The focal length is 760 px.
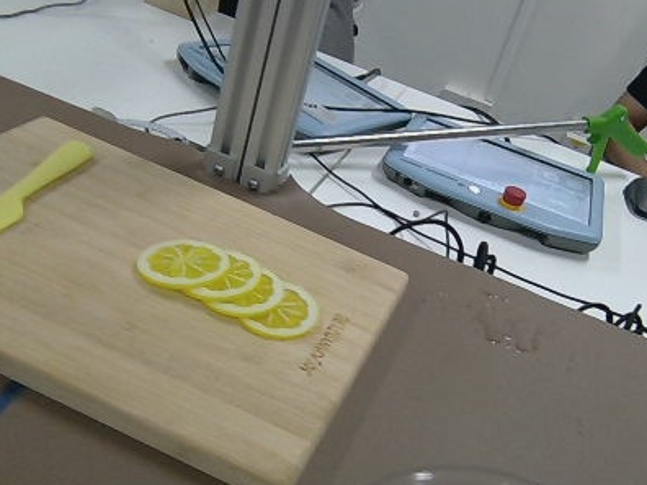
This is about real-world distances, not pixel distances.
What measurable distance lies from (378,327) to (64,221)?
225 mm

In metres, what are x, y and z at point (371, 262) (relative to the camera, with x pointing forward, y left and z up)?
(0.583, -0.037, -0.015)

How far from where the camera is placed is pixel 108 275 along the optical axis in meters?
0.49

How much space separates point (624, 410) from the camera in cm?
53.6

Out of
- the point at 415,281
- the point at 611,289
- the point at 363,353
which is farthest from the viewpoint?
the point at 611,289

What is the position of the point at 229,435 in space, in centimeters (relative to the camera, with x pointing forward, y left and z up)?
(40.6, 5.0, -10.3)

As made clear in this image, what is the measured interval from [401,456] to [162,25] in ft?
3.19

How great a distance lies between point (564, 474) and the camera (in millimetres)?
466

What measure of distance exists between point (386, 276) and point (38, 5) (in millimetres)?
854

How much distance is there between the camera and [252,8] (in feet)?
1.91

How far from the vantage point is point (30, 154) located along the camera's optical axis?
1.930 ft

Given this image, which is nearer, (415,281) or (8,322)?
(8,322)

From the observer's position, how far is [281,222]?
0.60m

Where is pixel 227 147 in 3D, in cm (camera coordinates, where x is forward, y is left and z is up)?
(64.2, 7.9, 7.9)

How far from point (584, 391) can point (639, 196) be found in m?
0.67

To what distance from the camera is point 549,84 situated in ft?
7.94

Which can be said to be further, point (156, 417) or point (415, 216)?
point (415, 216)

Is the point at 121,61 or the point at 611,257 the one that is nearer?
the point at 611,257

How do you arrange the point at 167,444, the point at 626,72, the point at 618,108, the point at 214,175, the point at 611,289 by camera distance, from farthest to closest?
1. the point at 626,72
2. the point at 618,108
3. the point at 611,289
4. the point at 214,175
5. the point at 167,444

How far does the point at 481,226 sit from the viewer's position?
93.5cm

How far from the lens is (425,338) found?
0.55 m

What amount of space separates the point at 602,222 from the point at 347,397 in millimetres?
619

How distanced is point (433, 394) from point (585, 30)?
2.10m
